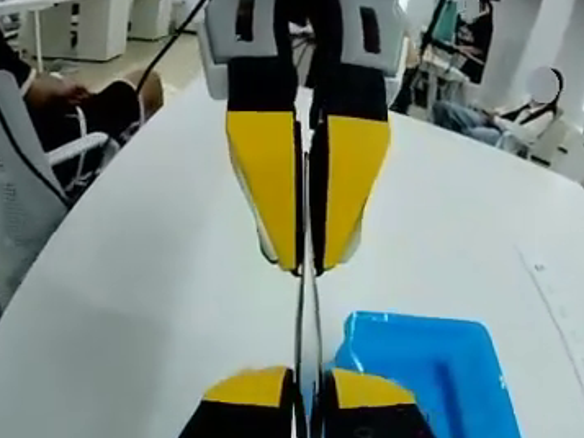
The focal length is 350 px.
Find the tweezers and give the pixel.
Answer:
(308, 322)

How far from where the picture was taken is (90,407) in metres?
0.177

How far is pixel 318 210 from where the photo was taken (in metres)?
0.103

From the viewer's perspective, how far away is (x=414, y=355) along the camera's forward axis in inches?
10.11

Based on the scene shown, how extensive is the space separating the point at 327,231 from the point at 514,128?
7.513ft

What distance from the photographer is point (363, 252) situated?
1.185 feet

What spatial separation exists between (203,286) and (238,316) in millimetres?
40

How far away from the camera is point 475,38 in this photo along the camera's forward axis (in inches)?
78.81

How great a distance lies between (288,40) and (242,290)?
0.221m

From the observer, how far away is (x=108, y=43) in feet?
8.920

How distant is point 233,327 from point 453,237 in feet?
1.030

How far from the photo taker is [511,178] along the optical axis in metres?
0.661

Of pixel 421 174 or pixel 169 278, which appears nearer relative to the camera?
pixel 169 278

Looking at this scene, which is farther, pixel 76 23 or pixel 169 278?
pixel 76 23

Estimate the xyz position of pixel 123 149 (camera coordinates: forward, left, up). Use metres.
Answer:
(0.411, 0.222, 0.090)

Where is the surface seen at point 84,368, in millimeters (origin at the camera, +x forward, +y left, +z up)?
(197, 148, -105)

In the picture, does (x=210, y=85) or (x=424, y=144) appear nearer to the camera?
(x=210, y=85)

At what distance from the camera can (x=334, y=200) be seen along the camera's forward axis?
0.326ft
